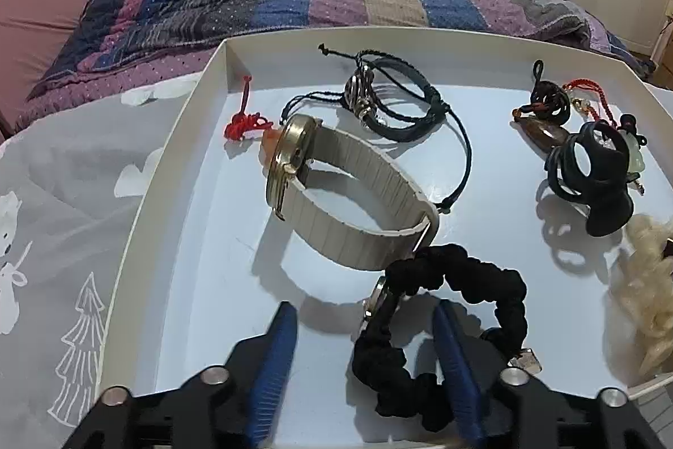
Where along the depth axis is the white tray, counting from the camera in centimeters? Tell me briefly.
Relative to the camera, the white tray sits at a depth of 14.8cm.
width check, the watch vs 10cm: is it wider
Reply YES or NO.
NO.
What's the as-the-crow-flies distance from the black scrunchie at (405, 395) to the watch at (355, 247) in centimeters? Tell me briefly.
The Euclidean distance from the black scrunchie at (405, 395) to the watch at (355, 247) measures 5.4cm.
